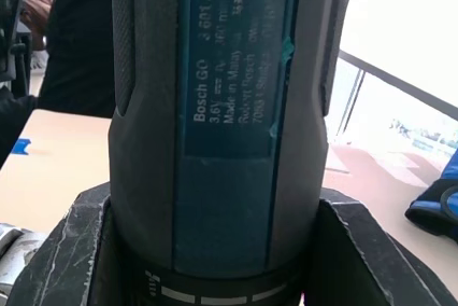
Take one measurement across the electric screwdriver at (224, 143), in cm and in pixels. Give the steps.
Physical size ~ 3.5 cm
Edge pixels: (110, 142), (326, 144)
Apparent size = sqrt((326 - 110)**2 + (144 - 142)**2) = 216 px
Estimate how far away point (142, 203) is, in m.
0.069
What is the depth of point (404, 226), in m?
0.503
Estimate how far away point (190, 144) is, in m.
0.063
